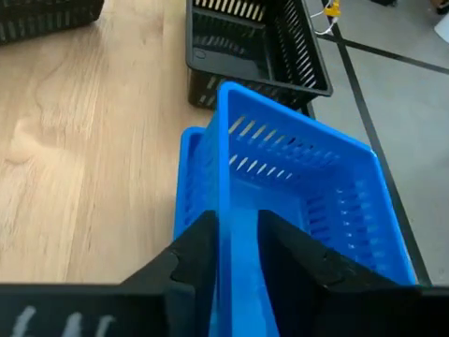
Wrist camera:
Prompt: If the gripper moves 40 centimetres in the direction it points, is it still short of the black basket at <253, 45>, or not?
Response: no

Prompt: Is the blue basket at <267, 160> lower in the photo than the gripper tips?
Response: no

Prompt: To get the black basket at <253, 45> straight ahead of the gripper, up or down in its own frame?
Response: up

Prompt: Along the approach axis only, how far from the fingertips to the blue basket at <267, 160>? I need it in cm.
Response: 7.0 centimetres

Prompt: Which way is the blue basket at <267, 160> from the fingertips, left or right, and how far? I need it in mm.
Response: right: 23 millimetres

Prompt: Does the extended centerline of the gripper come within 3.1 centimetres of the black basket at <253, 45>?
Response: no

